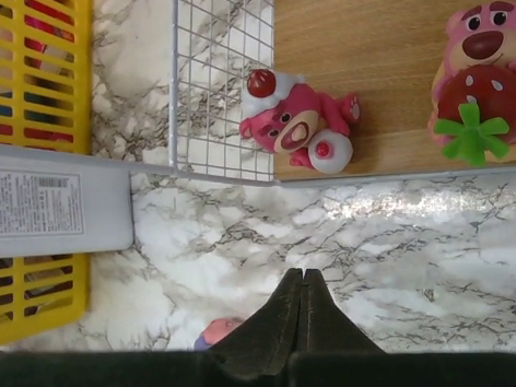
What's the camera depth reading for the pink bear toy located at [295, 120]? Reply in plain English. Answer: It's 19.6 cm away.
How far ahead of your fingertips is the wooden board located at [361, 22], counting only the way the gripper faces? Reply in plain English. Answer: 14.7 cm in the pointing direction.
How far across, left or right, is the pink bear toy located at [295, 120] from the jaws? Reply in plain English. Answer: Probably 0.5 cm to the left.
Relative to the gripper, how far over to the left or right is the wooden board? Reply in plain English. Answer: For the wooden board: 2.8 cm to the right.
